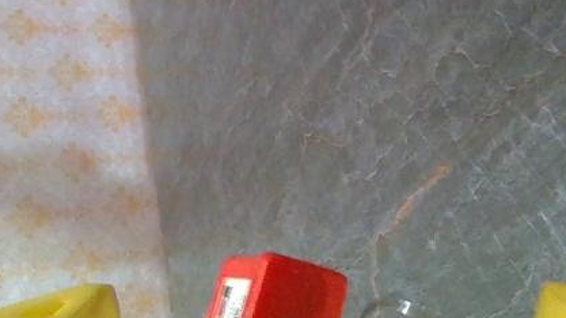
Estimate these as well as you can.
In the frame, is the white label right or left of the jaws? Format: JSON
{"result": "left"}
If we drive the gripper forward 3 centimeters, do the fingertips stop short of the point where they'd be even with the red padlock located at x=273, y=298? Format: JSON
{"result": false}
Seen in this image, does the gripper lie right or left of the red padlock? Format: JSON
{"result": "right"}
